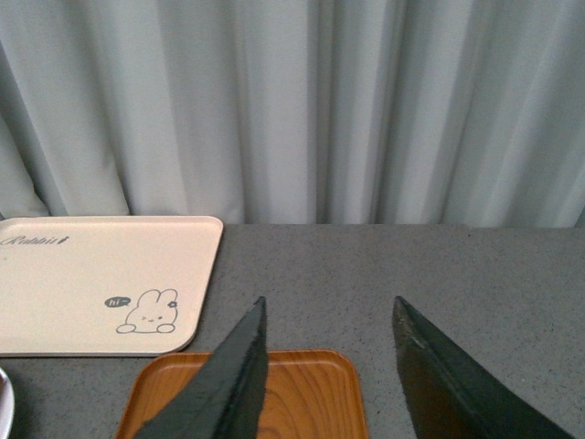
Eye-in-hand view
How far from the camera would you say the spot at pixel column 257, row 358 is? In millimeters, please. 80 mm
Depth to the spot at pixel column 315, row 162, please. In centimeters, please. 55.5 cm
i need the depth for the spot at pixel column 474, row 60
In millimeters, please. 501 mm
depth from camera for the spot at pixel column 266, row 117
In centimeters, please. 51.8 cm
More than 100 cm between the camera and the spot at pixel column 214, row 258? no
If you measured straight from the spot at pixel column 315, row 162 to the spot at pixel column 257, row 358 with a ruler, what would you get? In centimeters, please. 49.2 cm
